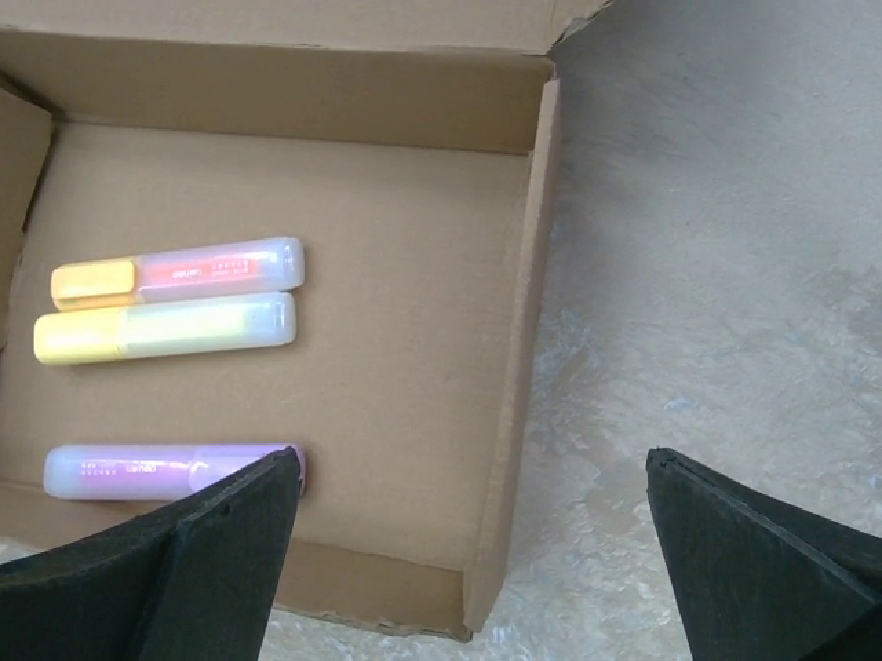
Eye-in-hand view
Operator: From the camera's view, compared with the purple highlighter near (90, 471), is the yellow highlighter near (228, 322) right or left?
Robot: right
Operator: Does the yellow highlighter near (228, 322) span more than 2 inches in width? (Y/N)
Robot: N
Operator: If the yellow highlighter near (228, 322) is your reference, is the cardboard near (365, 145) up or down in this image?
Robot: up
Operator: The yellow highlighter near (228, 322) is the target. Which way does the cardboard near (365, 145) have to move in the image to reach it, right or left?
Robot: left
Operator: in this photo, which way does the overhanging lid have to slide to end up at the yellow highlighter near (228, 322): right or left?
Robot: left
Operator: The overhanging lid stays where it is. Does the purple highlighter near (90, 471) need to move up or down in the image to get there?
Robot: up
